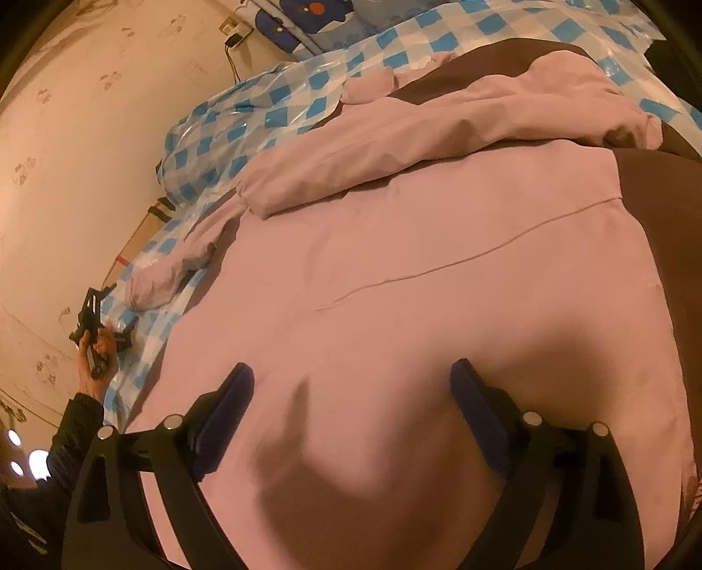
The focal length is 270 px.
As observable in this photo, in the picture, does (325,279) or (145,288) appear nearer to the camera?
(325,279)

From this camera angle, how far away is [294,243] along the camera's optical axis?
0.252 metres

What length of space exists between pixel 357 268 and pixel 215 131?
0.689 meters

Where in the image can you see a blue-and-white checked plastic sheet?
[281,114]

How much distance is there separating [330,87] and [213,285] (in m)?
0.545

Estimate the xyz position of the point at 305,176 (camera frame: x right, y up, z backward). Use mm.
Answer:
(-50, 117, -255)

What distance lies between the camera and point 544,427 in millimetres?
63

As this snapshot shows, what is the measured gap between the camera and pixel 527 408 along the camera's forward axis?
3.45 inches

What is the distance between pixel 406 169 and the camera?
0.218 m

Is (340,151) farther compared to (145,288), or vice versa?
(145,288)

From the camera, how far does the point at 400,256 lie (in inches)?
6.54

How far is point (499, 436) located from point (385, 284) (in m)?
0.107

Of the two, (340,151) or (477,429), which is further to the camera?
(340,151)

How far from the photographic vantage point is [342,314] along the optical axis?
0.166 metres

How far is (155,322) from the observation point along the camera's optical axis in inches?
18.06

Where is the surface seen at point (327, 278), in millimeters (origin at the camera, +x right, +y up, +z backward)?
(-19, 9, -195)

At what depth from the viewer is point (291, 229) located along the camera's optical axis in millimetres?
271

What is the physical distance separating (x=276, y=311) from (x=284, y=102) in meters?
0.621
